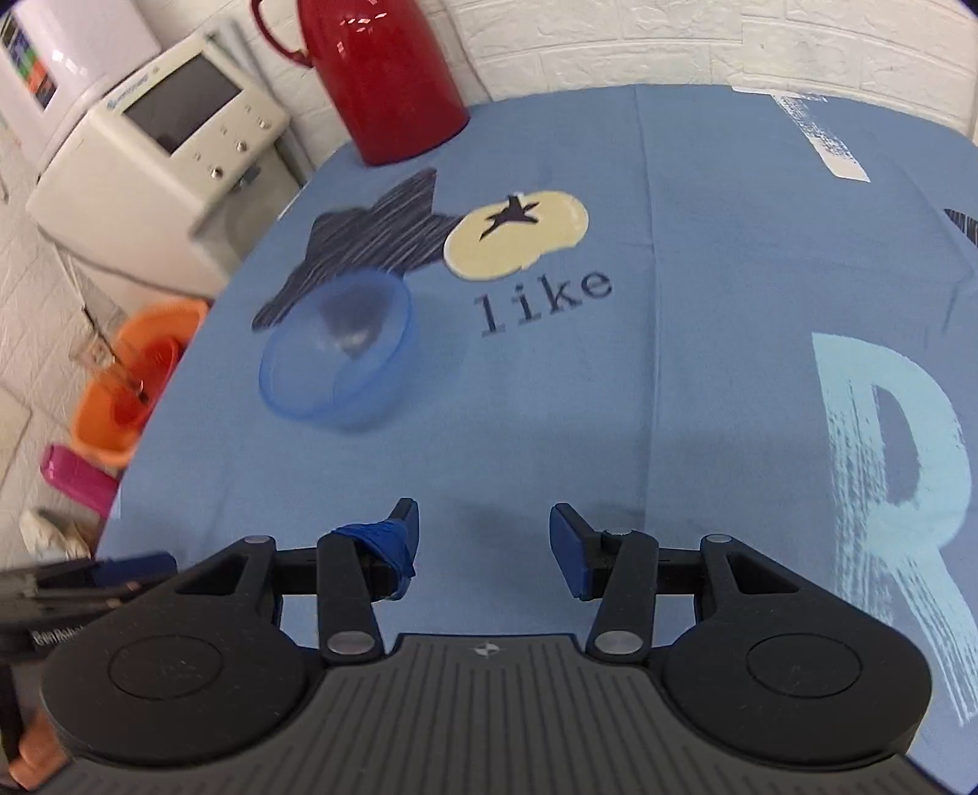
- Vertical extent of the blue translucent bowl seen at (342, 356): 1.7 inches
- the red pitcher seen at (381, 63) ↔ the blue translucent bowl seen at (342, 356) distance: 12.8 inches
